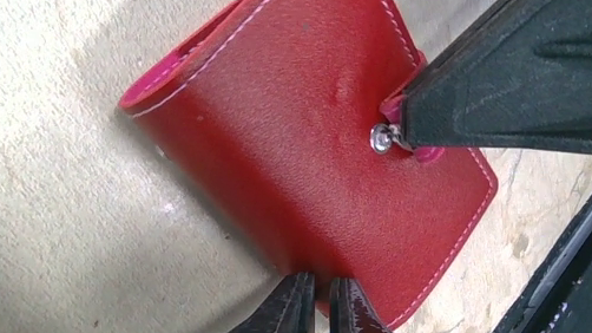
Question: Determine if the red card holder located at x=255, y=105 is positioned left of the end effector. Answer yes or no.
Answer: Yes

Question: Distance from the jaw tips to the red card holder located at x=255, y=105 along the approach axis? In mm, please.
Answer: 14 mm

